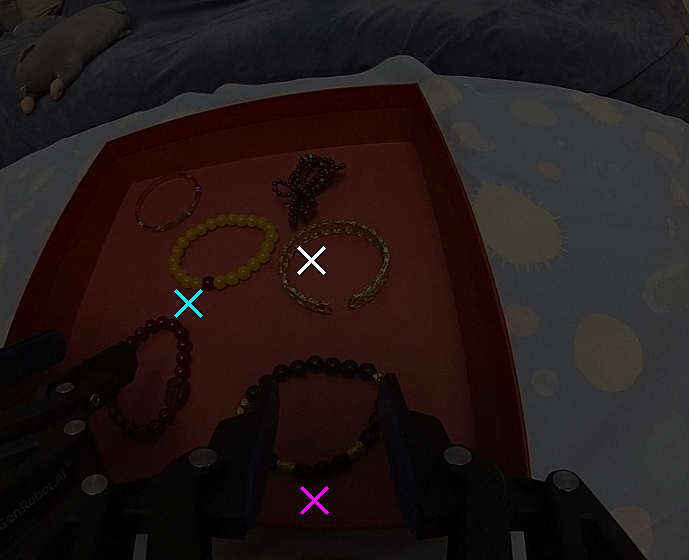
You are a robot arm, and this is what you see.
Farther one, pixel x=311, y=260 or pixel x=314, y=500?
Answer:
pixel x=311, y=260
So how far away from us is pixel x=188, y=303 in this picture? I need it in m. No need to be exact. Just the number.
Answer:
0.19
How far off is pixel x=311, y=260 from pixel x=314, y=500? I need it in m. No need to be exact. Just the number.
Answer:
0.12
